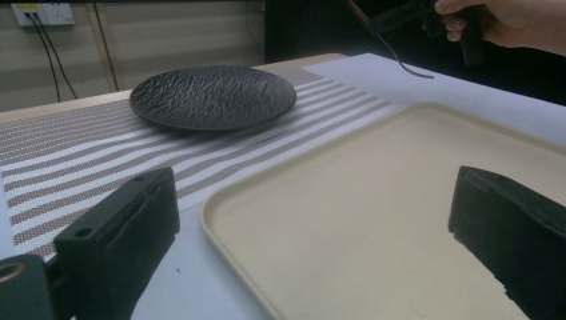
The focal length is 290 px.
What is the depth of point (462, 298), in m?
0.181
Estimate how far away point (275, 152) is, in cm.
30.9
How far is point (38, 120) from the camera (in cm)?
33.6
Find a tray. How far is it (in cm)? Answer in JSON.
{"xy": [374, 200], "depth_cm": 25.2}
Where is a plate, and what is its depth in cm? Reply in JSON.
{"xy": [212, 96], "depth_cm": 40.2}
